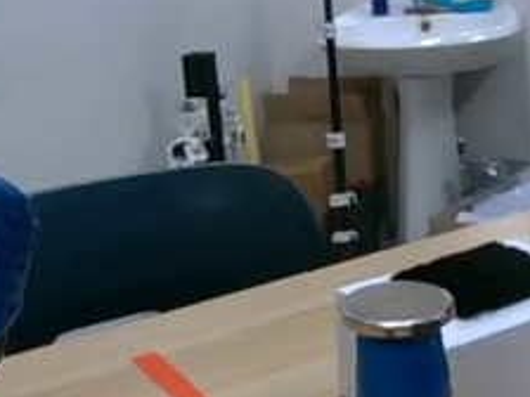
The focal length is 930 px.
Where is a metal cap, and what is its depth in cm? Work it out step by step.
Position in the image: (398, 308)
Edge pixels: (341, 310), (453, 310)
Size in the image = 453 - 341 = 112 px
Actual size ≈ 4.5 cm
Depth = focal length × actual size / size in the image = 930 × 4.5 / 112 = 37.4 cm
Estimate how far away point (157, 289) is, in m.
0.91
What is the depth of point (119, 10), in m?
2.12
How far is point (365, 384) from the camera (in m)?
0.39
